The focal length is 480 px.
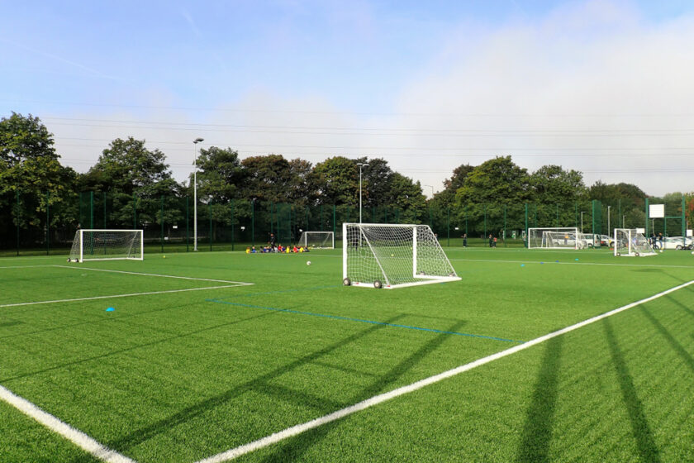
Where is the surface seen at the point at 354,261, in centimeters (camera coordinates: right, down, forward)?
(27, 117, 1870)

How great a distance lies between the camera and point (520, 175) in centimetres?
7269

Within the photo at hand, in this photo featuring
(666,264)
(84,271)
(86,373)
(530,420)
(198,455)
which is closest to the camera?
(198,455)

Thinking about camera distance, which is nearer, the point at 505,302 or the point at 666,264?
the point at 505,302

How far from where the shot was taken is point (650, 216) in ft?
167

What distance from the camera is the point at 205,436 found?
3273mm

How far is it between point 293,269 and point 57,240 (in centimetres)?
2311

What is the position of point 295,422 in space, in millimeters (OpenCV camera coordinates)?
(-373, 1381, 3484)

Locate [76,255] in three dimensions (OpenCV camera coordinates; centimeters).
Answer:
(-1487, 129, 2653)

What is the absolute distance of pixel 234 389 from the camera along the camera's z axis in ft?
14.0

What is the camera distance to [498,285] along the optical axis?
1298cm

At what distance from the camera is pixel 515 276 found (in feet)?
51.8

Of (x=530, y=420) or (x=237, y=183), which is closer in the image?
(x=530, y=420)

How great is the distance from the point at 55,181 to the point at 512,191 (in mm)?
58197

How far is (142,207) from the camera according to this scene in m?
38.7

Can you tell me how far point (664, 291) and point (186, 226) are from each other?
113 ft

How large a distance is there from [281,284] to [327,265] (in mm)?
7773

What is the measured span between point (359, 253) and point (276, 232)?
2734 centimetres

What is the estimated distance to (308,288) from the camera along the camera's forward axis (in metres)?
12.3

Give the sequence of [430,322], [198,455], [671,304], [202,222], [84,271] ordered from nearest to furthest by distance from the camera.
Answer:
[198,455] → [430,322] → [671,304] → [84,271] → [202,222]

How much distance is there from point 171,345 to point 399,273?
10.9 meters

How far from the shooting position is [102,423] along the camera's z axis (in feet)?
11.5

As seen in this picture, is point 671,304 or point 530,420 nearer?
point 530,420
